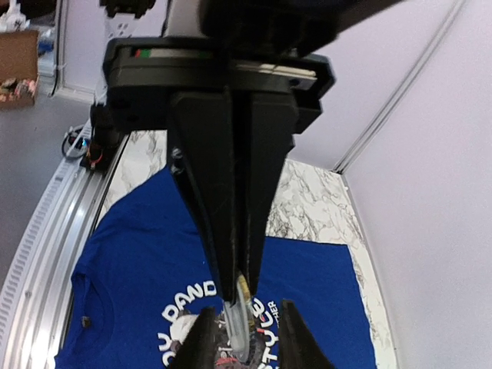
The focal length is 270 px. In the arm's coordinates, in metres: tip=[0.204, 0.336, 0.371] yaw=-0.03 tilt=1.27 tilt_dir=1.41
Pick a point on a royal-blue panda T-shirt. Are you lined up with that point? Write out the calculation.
Royal-blue panda T-shirt: pixel (142, 282)
Where the gripper would land if lowered straight down: (242, 317)
Error right in the image ≈ -0.035 m
Error up in the image ≈ 0.147 m
Image right, in the arm's axes = (cos(yaw), sin(yaw)) = (cos(-0.03), sin(-0.03)) = (1.000, -0.030)
Image up, in the arm's axes = (-sin(yaw), cos(yaw)) = (0.030, 1.000)
Move = error right · image right + error up · image up = -0.035 · (1.000, -0.030) + 0.147 · (0.030, 1.000) = (-0.031, 0.148) m
New position = tip + move = (0.204, 0.336) + (-0.031, 0.148) = (0.173, 0.484) m
Length of the move = √((-0.031)² + 0.148²) = 0.151 m
Lined up (within 0.02 m)? 0.151 ≥ 0.02, so no
